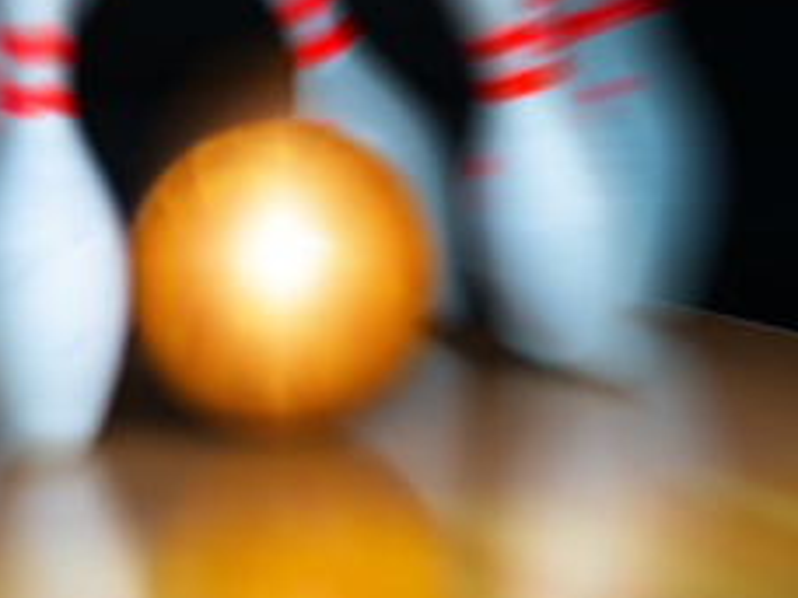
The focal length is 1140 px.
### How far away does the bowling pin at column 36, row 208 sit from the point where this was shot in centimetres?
75.8

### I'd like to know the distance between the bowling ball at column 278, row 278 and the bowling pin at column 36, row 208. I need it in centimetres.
16.7

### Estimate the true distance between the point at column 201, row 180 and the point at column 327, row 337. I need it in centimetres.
14.0

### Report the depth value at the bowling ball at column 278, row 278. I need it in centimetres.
75.9

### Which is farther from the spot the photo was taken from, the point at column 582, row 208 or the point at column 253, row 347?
point at column 582, row 208

